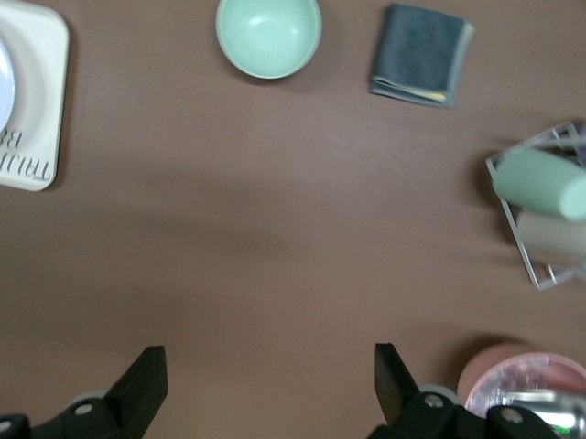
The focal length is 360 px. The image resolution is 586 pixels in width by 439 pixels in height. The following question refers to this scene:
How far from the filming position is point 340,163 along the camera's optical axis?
545 millimetres

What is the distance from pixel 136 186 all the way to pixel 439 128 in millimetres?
475

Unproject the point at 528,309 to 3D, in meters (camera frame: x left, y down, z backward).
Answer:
(-0.386, 0.147, -0.580)

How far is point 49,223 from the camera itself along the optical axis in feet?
1.868

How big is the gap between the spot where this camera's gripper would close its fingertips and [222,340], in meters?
0.474

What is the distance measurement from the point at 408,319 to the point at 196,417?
0.412 m

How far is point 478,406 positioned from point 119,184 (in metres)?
0.661

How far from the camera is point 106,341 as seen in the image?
23.81 inches

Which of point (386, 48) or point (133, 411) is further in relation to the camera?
point (386, 48)

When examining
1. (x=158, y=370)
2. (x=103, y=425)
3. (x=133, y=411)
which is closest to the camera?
(x=103, y=425)

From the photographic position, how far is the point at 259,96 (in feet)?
1.738

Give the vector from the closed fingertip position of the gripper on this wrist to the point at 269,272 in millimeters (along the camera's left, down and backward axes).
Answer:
(31, 24, -414)

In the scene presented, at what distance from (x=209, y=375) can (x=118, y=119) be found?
448 millimetres

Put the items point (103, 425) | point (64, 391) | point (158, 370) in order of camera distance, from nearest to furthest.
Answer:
point (103, 425), point (158, 370), point (64, 391)

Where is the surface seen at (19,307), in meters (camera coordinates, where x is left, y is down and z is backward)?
(0.468, 0.148, -0.596)

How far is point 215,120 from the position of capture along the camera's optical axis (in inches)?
21.14

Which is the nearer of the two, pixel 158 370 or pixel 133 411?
pixel 133 411

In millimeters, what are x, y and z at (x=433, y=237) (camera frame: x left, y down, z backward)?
(-220, 26, -562)

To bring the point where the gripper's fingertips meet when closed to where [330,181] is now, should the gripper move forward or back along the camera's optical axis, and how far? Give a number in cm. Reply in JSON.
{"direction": "forward", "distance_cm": 38.6}

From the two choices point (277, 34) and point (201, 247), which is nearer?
point (277, 34)

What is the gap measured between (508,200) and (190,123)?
0.472 m

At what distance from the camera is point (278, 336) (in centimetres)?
59.7

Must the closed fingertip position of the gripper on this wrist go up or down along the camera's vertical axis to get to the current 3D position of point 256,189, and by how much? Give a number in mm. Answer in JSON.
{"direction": "up", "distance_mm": 108}

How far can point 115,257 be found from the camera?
1.896 feet

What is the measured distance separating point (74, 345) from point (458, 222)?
675 mm

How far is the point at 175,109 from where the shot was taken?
0.535 m

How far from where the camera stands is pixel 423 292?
57.9 centimetres
